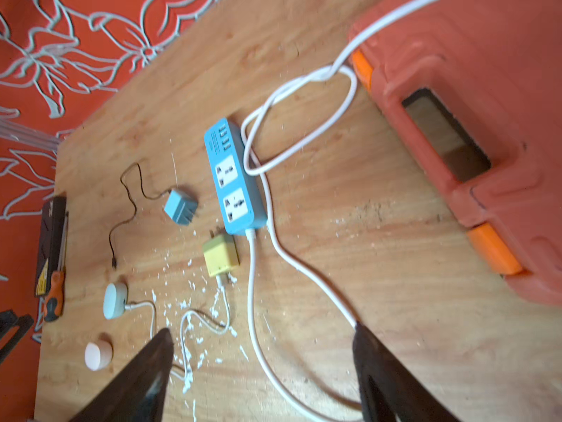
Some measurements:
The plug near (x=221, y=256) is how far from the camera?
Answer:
approx. 32.3 cm
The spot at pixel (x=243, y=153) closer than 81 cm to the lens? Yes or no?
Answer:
yes
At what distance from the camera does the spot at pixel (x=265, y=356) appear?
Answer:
approx. 29.5 cm
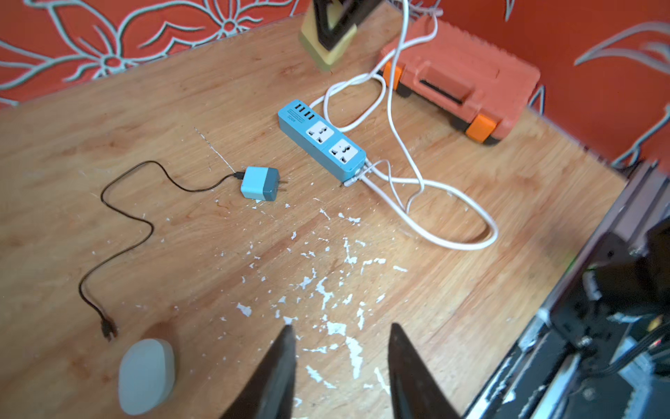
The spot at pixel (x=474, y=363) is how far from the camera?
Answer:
approx. 27.6 cm
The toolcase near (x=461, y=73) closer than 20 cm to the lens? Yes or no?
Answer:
no
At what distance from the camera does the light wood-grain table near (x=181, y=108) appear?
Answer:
approx. 41.1 cm
